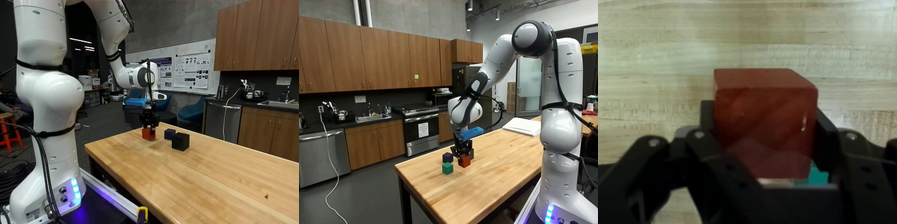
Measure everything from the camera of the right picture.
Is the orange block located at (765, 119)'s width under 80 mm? Yes.
